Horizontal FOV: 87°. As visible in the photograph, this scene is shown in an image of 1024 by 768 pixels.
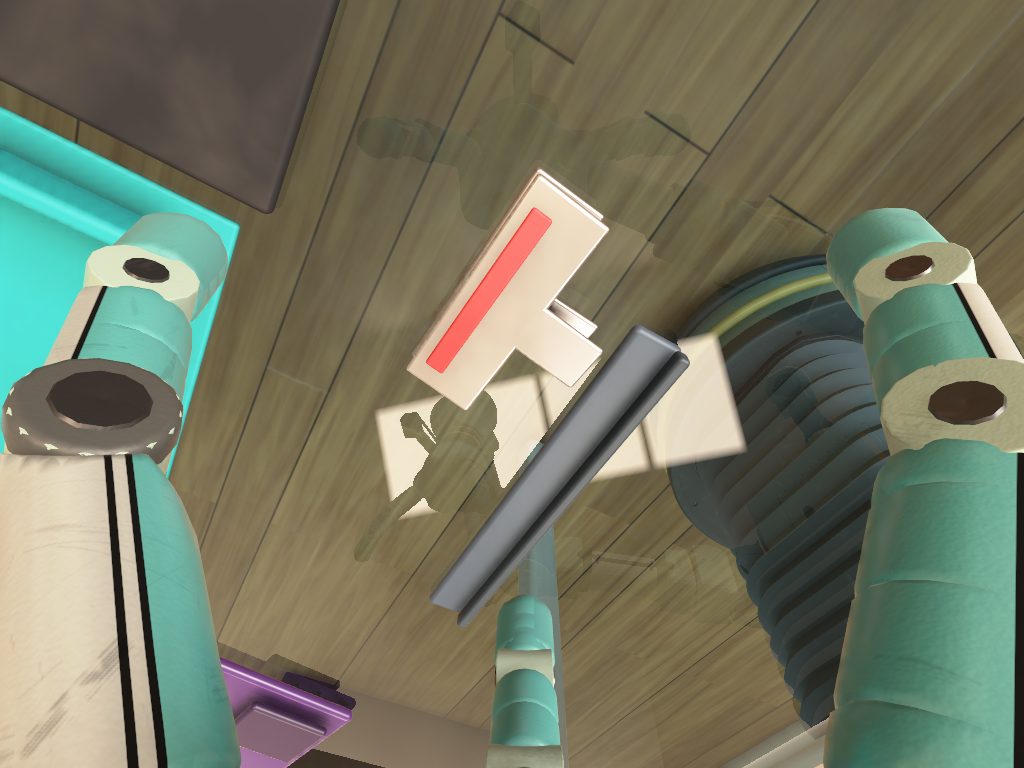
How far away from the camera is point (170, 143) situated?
0.579ft

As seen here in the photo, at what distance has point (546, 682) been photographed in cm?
14.6

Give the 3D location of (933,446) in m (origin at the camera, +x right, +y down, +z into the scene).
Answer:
(0.049, 0.007, 0.062)

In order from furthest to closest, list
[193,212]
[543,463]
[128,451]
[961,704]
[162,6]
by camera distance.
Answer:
[543,463] → [193,212] → [162,6] → [128,451] → [961,704]

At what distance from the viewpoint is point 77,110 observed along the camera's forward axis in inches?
6.76

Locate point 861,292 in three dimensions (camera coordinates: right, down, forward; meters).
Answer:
(0.059, -0.015, 0.091)

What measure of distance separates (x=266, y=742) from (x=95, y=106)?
388 millimetres

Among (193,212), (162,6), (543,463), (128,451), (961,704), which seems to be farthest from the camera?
(543,463)

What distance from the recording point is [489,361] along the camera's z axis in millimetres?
204

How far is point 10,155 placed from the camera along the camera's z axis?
7.06 inches

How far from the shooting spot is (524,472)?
0.832 ft

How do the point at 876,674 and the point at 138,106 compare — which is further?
the point at 138,106

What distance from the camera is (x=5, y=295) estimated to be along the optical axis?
0.691 feet

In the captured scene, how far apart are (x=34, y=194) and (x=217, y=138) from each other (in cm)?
6.1

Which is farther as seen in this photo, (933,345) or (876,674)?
(933,345)

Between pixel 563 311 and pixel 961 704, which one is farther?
pixel 563 311

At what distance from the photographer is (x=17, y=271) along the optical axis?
0.205 m

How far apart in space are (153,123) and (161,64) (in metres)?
0.018

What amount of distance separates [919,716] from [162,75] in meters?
0.224

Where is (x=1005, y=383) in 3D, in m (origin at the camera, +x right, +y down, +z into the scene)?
(0.059, 0.000, 0.064)

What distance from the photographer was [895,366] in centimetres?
7.7

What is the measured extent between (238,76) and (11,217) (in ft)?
0.350

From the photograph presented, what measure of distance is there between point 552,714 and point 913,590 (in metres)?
0.112
